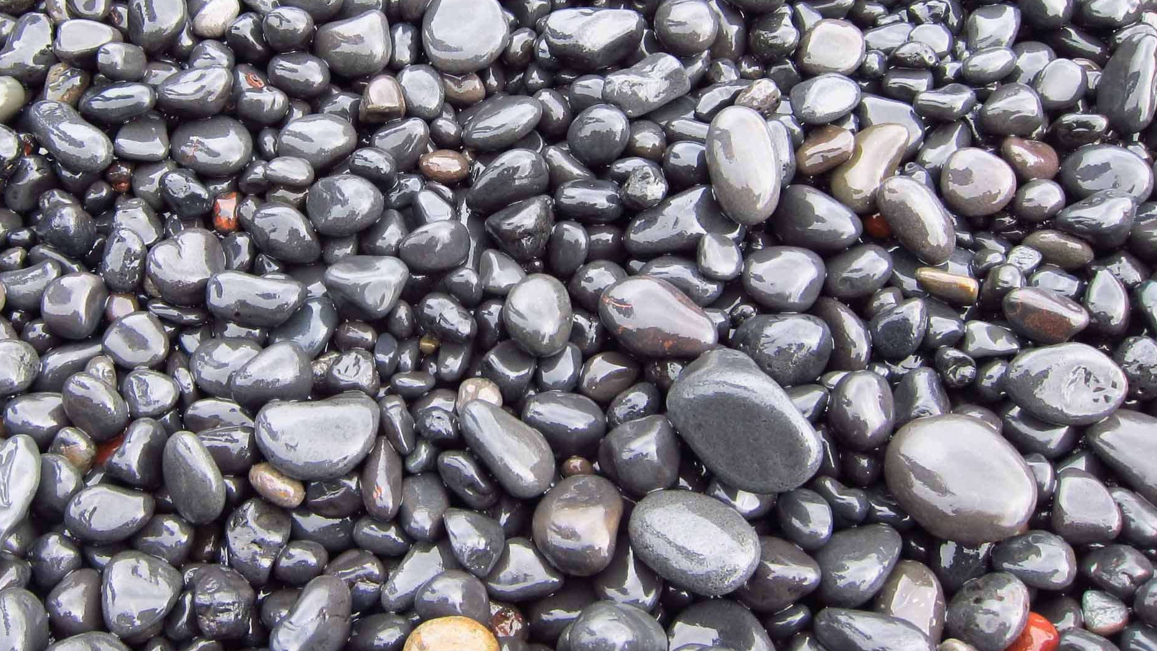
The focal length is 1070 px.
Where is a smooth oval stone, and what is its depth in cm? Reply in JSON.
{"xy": [960, 480], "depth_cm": 43.3}
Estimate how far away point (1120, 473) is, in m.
0.45
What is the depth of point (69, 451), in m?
0.46
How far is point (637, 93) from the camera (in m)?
0.54
